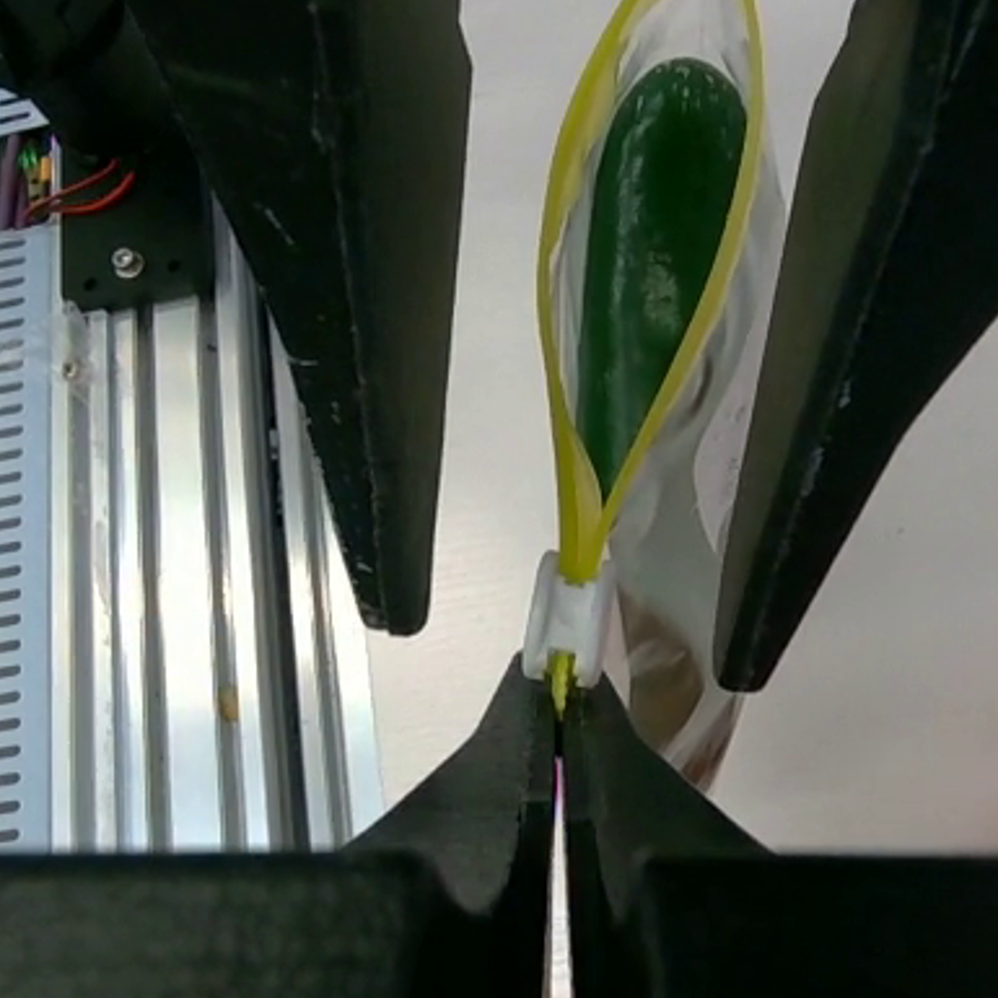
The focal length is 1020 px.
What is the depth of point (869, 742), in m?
0.369
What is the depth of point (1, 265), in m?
0.476
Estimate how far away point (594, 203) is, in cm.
14.1
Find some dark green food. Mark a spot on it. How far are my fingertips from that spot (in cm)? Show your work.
Where the fingertips would meet: at (558, 675), depth ≈ 14.9 cm
Dark green food: at (672, 149), depth ≈ 14.3 cm
Forward = object depth - fingertip depth = 14.3 - 14.9 = -0.6 cm
Right of the fingertips ≈ 1.6 cm
Down from the fingertips ≈ -7.5 cm
Total distance = sqrt(forward^2 + right^2 + down^2) = sqrt((-0.6)^2 + 1.6^2 + (-7.5)^2) = 7.7 cm
